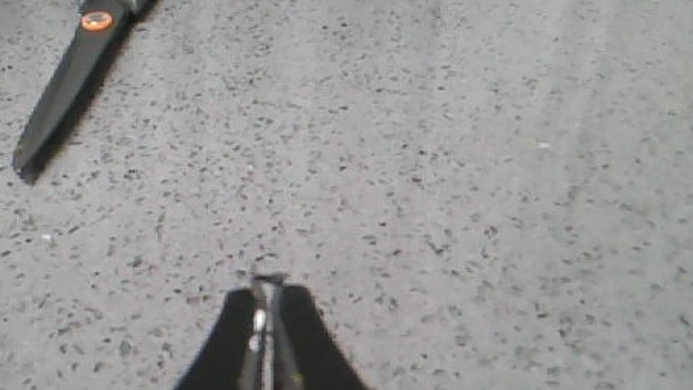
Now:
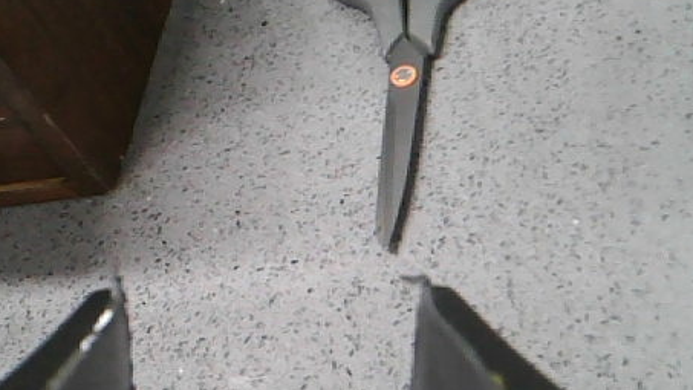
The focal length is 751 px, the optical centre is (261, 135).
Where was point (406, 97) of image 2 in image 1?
[93, 39]
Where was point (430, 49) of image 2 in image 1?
[133, 7]
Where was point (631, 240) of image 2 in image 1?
[303, 186]
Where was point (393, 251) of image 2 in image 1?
[30, 181]
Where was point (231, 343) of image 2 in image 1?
out of view
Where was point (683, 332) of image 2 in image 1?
[343, 271]
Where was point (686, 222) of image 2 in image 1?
[362, 174]
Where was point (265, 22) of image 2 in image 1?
out of view
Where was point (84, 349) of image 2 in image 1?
on the gripper
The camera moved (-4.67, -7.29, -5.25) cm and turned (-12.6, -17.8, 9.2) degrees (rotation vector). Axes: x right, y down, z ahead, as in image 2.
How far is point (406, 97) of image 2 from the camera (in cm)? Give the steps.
In image 1: (93, 39)
Lens distortion: small
Without the rotation = (93, 39) rotated by (12.6, 17.8, -9.2) degrees = (300, -122)
Shift in y = -122 - 97 = -219 px
Pixels from centre = -122 - 135 = -257 px
Depth = (focal length * move down - pixels from centre * move ahead) / shift = (751 * (-7.29) - (-257) * (-5.25)) / (-219) = (-5474.79 - 1349.25) / (-219) = -6824.04 / (-219) = 31.2 cm
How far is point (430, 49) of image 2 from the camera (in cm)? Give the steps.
In image 1: (133, 7)
Lens distortion: small
Without the rotation = (133, 7) rotated by (12.6, 17.8, -9.2) degrees = (334, -166)
Shift in y = -166 - 49 = -215 px
Pixels from centre = -166 - 135 = -301 px
Depth = (focal length * move down - pixels from centre * move ahead) / shift = (751 * (-7.29) - (-301) * (-5.25)) / (-215) = (-5474.79 - 1580.25) / (-215) = -7055.04 / (-215) = 32.8 cm
